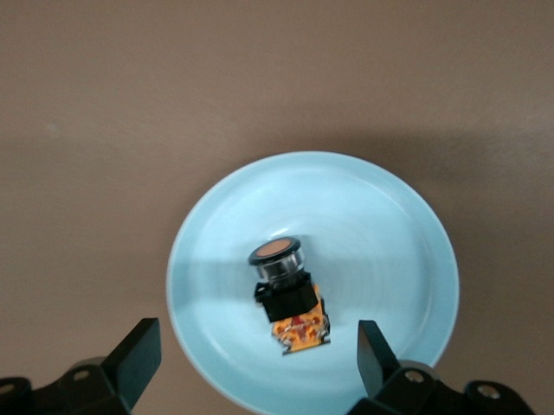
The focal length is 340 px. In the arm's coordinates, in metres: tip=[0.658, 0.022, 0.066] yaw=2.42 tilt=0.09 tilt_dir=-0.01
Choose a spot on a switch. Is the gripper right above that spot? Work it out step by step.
Switch: pixel (287, 293)
Where the gripper would land: (266, 306)
Gap right in the picture ≈ 0.013 m
Gap up in the picture ≈ 0.008 m
Picture right, in the arm's axes = (cos(yaw), sin(yaw)) = (cos(2.42), sin(2.42)) = (-0.751, 0.661)
Picture up, in the arm's axes = (-sin(yaw), cos(yaw)) = (-0.661, -0.751)
Move = gap right * picture right + gap up * picture up = 0.013 * (-0.751, 0.661) + 0.008 * (-0.661, -0.751) = (-0.015, 0.003) m
Goal = tip + move = (0.658, 0.022) + (-0.015, 0.003) = (0.643, 0.025) m
Distance to move = sqrt((-0.015)^2 + 0.003^2) = 0.015 m
Lined up (within 0.02 m)? 0.015 < 0.02, so yes
